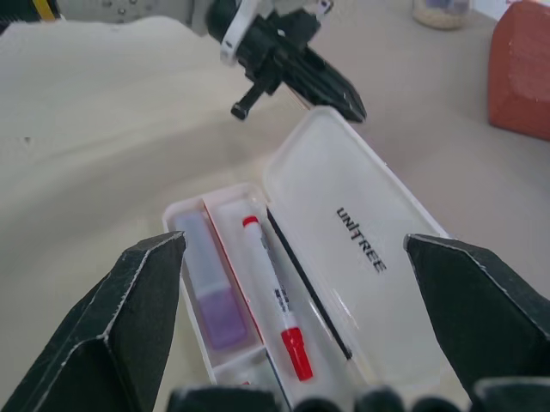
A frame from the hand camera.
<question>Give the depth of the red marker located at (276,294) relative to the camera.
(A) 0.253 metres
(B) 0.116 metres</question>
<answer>(A)</answer>
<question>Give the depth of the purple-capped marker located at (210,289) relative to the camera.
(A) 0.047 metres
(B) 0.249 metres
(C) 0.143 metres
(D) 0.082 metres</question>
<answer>(B)</answer>
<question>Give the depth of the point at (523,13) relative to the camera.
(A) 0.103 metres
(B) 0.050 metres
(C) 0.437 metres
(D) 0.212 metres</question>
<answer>(C)</answer>
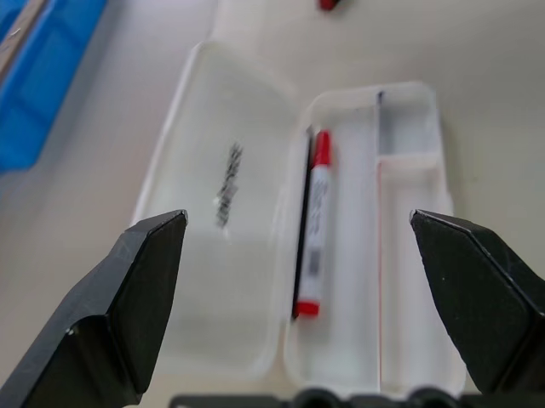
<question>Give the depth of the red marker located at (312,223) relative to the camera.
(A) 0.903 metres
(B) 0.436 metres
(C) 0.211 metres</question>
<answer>(C)</answer>
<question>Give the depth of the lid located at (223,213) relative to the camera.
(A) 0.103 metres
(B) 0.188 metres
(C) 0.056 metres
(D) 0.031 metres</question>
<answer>(B)</answer>
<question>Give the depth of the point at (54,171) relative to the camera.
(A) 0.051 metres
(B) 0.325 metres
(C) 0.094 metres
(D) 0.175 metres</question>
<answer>(B)</answer>
